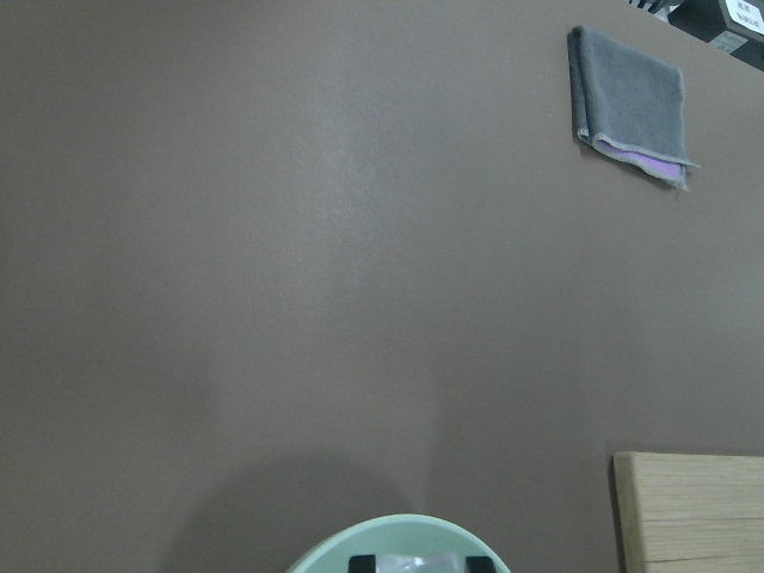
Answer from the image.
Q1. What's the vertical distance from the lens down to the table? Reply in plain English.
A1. The camera is at 280 millimetres.

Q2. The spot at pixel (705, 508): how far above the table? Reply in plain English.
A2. It's 17 millimetres up.

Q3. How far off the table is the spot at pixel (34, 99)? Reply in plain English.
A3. Its height is 0 millimetres.

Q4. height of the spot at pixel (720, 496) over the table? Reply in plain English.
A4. Its height is 17 millimetres.

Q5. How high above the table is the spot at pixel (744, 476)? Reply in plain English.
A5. Its height is 17 millimetres.

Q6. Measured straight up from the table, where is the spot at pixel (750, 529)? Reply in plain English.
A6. Its height is 18 millimetres.

